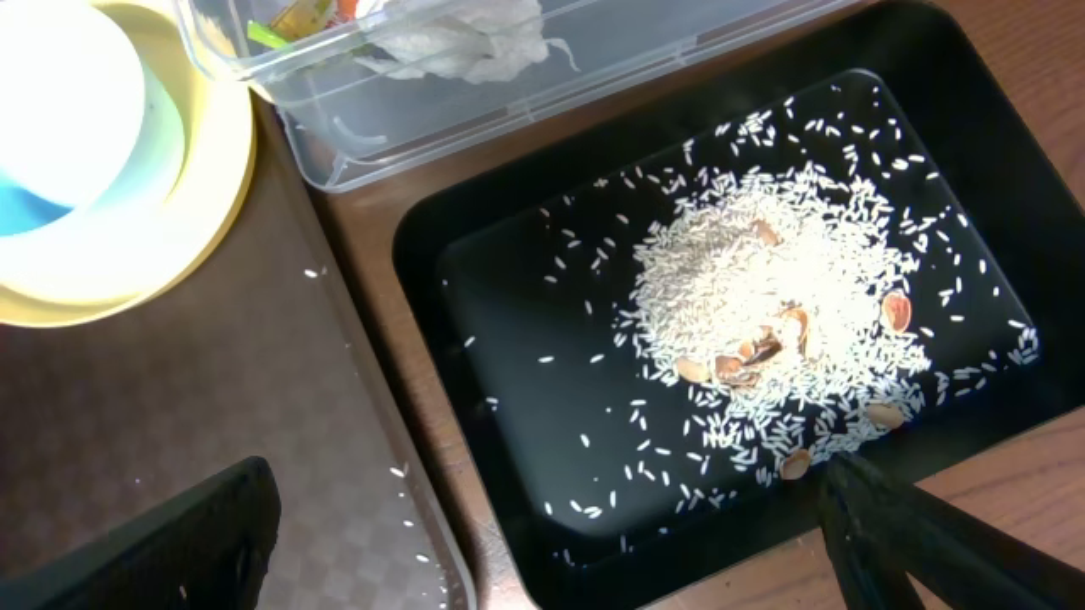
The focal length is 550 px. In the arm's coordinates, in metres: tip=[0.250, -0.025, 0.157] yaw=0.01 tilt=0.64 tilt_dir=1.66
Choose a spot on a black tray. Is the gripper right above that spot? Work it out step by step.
Black tray: at (477, 243)
Where the gripper would land: (558, 452)
Error right in the picture: about -0.040 m
Error up in the picture: about 0.100 m
Picture right, in the arm's axes = (cos(yaw), sin(yaw)) = (cos(0.01), sin(0.01)) = (1.000, 0.010)
Picture up, in the arm's axes = (-sin(yaw), cos(yaw)) = (-0.010, 1.000)
Move = error right * picture right + error up * picture up = -0.040 * (1.000, 0.010) + 0.100 * (-0.010, 1.000) = (-0.041, 0.100) m
Target = tip + move = (0.250, -0.025) + (-0.041, 0.100) = (0.209, 0.075) m
Length of the move = sqrt((-0.041)^2 + 0.100^2) = 0.108 m
Lined up (within 0.02 m)? 0.108 >= 0.02, so no
